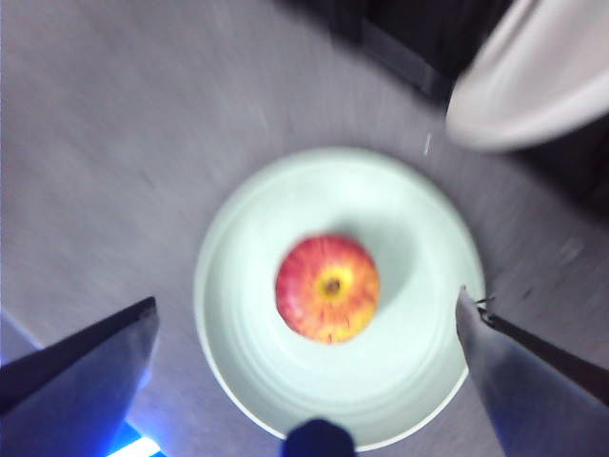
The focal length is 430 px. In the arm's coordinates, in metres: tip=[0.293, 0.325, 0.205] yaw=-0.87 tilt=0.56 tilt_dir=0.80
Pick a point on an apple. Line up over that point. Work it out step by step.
Apple: at (326, 285)
Going straight down, the gripper lands at: (323, 308)
Offset right in the image ≈ 0.002 m
Offset up in the image ≈ 0.015 m
Image right, in the arm's axes = (cos(yaw), sin(yaw)) = (cos(-0.87), sin(-0.87)) = (0.645, -0.764)
Image up, in the arm's axes = (-sin(yaw), cos(yaw)) = (0.764, 0.645)
Move = offset right · image right + offset up · image up = 0.002 · (0.645, -0.764) + 0.015 · (0.764, 0.645) = (0.013, 0.008) m
Target = tip + move = (0.293, 0.325) + (0.013, 0.008) = (0.306, 0.333) m
Distance to move = √(0.013² + 0.008²) = 0.015 m
Lined up already (within 0.02 m)? 0.015 < 0.02, so yes
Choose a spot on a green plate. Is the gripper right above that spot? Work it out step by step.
Green plate: at (382, 383)
Going straight down, the gripper lands at: (323, 308)
Offset right in the image ≈ 0.041 m
Offset up in the image ≈ -0.051 m
Image right, in the arm's axes = (cos(yaw), sin(yaw)) = (cos(-0.87), sin(-0.87)) = (0.645, -0.764)
Image up, in the arm's axes = (-sin(yaw), cos(yaw)) = (0.764, 0.645)
Move = offset right · image right + offset up · image up = 0.041 · (0.645, -0.764) + (-0.051) · (0.764, 0.645) = (-0.013, -0.064) m
Target = tip + move = (0.293, 0.325) + (-0.013, -0.064) = (0.280, 0.261) m
Distance to move = √((-0.013)² + (-0.064)²) = 0.065 m
Lined up (within 0.02 m)? 0.065 ≥ 0.02, so no
